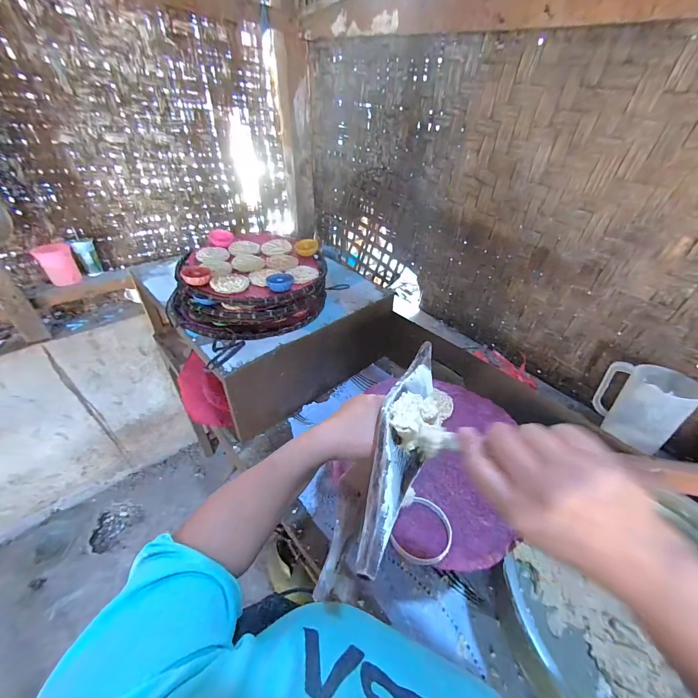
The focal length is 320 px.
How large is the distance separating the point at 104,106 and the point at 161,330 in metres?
0.679

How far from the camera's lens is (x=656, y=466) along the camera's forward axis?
0.585 feet

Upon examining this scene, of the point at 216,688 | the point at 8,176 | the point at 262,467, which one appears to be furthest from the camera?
the point at 8,176

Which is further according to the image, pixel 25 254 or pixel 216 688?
pixel 25 254

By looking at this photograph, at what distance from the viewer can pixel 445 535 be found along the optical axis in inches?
17.41

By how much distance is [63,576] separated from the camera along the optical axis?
3.917ft

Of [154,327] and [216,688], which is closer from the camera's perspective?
[216,688]

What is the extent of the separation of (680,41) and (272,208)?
1240mm

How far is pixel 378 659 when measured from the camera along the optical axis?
270 mm

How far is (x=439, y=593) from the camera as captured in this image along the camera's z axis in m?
0.567

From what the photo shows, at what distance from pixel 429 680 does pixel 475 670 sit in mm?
329

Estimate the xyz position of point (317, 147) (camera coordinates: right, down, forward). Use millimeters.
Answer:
(-123, -780, 1229)

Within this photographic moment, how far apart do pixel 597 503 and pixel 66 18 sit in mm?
1403

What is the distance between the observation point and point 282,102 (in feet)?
3.717

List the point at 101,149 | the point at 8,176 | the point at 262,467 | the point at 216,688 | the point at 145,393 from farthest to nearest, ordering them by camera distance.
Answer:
1. the point at 145,393
2. the point at 101,149
3. the point at 8,176
4. the point at 262,467
5. the point at 216,688

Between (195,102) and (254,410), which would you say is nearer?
(254,410)

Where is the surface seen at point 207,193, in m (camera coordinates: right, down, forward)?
(-0.543, -0.595, 1.216)

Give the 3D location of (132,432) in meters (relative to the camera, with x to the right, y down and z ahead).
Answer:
(-0.926, 0.356, 1.354)

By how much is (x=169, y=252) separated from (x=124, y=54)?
568mm

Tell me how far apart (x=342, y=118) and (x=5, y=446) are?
1.615m

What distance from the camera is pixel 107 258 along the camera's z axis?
1.094 metres

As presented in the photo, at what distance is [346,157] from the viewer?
1.150 metres

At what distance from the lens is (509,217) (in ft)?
2.527
